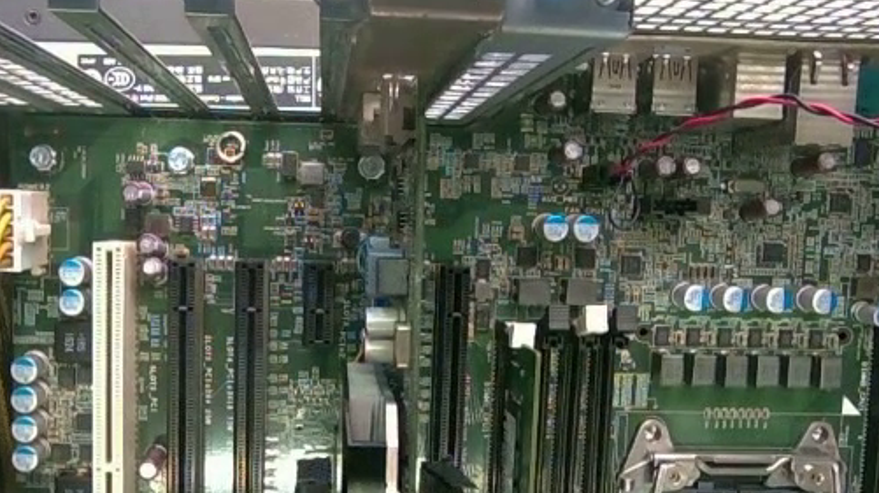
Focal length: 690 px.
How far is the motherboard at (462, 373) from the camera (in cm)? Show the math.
Actual size ≈ 27.2 cm
Edge pixels: (15, 408), (874, 342)
Size in pixels = √((874 − 15)² + (408 − 342)²) = 862 px
Depth = focal length × actual size / size in pixels = 690 × 27.2 / 862 = 21.8 cm
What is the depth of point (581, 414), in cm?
21.8
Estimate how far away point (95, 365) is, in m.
0.202
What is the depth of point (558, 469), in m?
0.219
